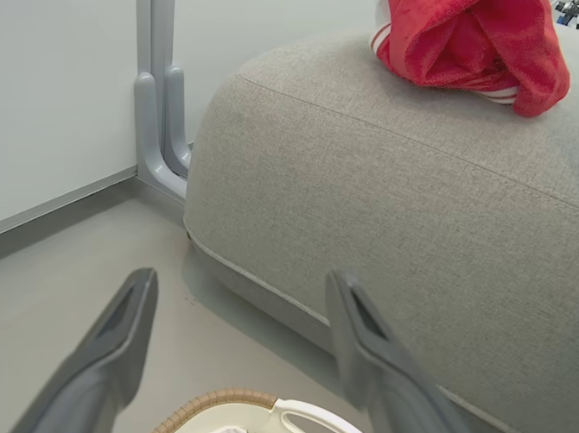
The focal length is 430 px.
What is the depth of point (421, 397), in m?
0.076
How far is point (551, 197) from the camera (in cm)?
31.1
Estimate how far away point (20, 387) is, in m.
0.445
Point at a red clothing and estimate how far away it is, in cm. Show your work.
Location: (471, 40)
Edge pixels: (372, 40), (557, 40)
Apparent size = 557 - 372 = 185 px
Actual size: about 15.2 cm
Depth = focal length * actual size / apparent size = 430 * 15.2 / 185 = 35.3 cm
